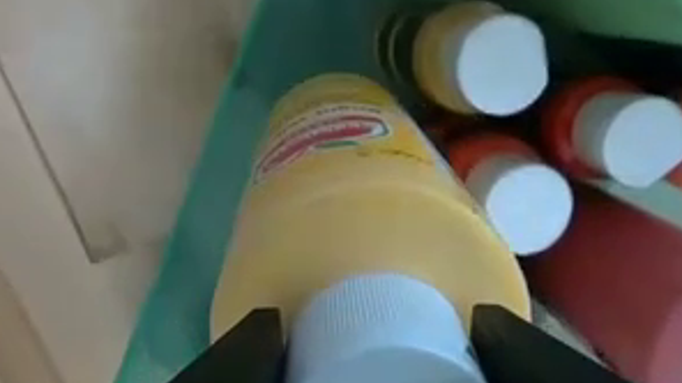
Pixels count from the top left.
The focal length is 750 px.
- Camera-to-spot at (505, 259) range (centimeters)? Format: JSON
- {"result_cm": 11.6}
- Find out if the spot at (240, 109) is farther than 70 cm from the camera
Format: JSON
- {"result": false}
- Tell which is farther away: the spot at (185, 231) or the spot at (263, 347). Format: JSON
- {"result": "spot at (185, 231)"}
